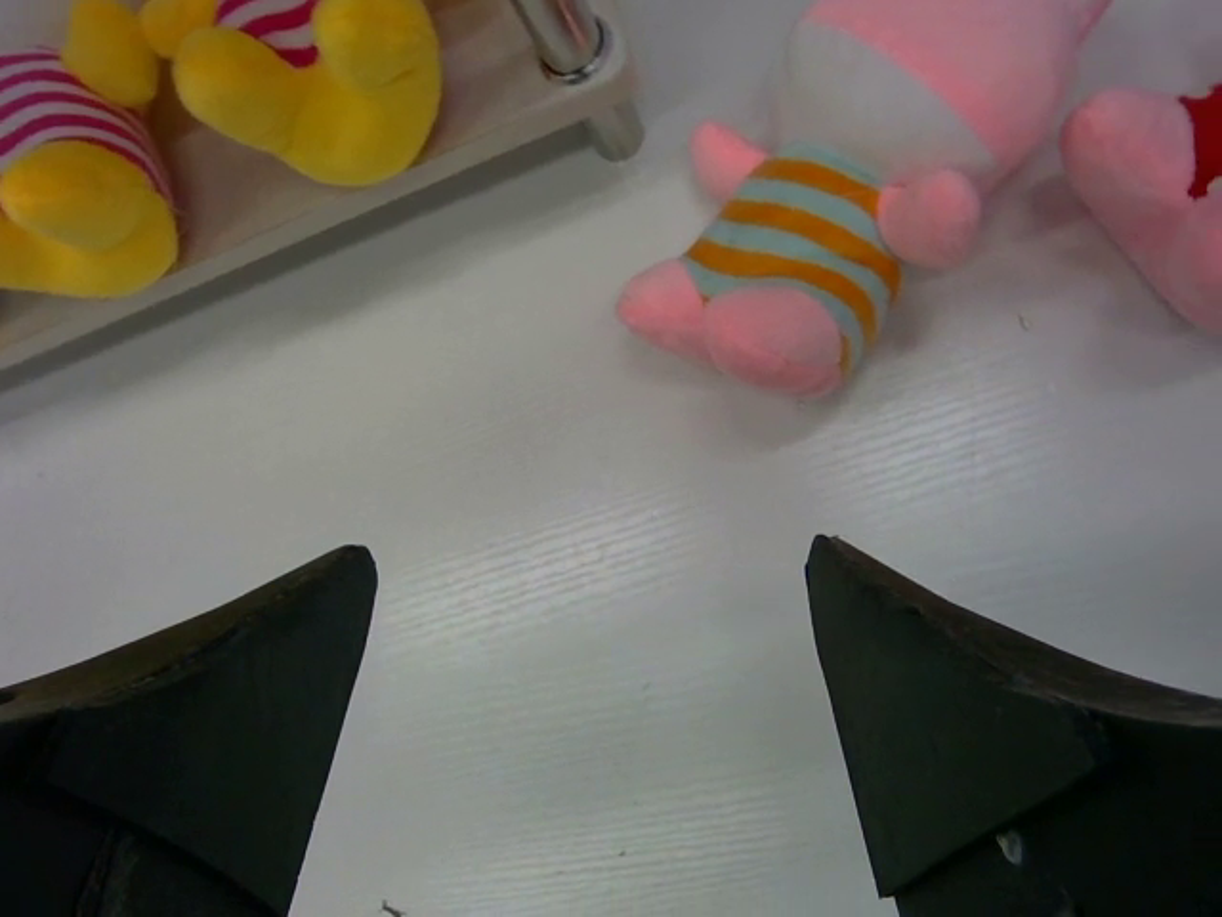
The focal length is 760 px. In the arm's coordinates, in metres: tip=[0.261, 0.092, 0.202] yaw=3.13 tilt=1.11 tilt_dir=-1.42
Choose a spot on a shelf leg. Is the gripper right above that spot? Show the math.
Shelf leg: pixel (569, 37)
Where the gripper would land: (739, 593)
Gap right in the picture ≈ -0.036 m
Gap up in the picture ≈ 0.200 m
Picture right, in the arm's axes = (cos(yaw), sin(yaw)) = (cos(3.13), sin(3.13)) = (-1.000, 0.012)
Picture up, in the arm's axes = (-sin(yaw), cos(yaw)) = (-0.012, -1.000)
Move = gap right × picture right + gap up × picture up = -0.036 × (-1.000, 0.012) + 0.200 × (-0.012, -1.000) = (0.034, -0.200) m
Goal = tip + move = (0.261, 0.092) + (0.034, -0.200) = (0.295, -0.108) m
Length of the move = √(0.034² + (-0.200)²) = 0.203 m
Lined up (within 0.02 m)? 0.203 ≥ 0.02, so no
